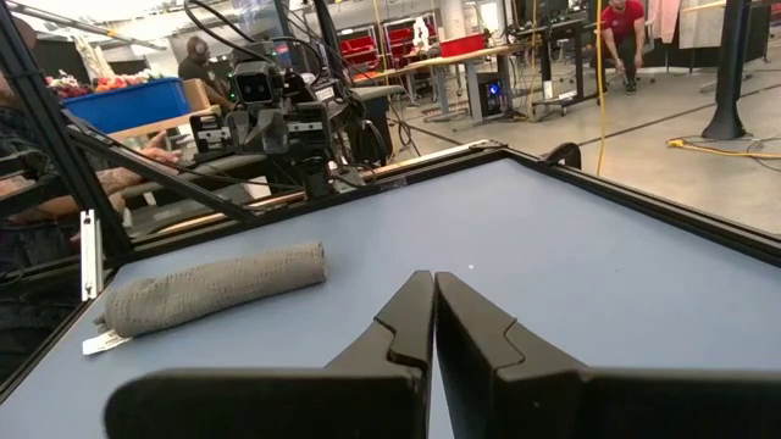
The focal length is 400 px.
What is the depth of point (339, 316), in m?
0.402
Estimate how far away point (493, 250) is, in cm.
46.4
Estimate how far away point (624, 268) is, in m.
0.377
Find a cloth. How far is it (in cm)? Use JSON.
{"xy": [155, 304], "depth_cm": 41.7}
